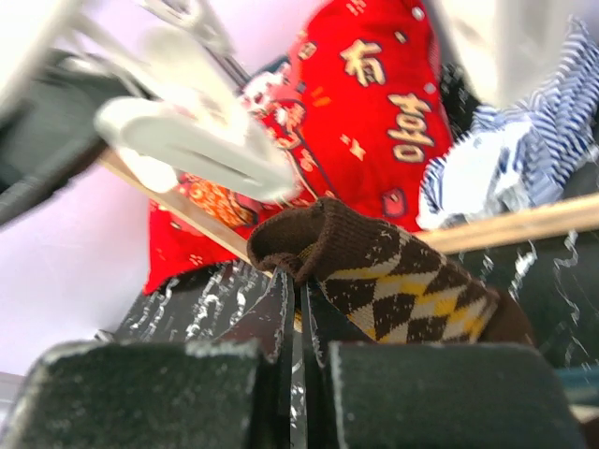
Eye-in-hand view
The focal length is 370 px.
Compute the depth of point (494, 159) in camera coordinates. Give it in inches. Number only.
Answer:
15
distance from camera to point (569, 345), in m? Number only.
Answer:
0.36
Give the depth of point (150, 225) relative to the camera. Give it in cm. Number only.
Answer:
76
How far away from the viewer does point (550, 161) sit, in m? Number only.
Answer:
0.39
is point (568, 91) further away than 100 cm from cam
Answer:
No.
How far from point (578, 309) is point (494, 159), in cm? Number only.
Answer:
17
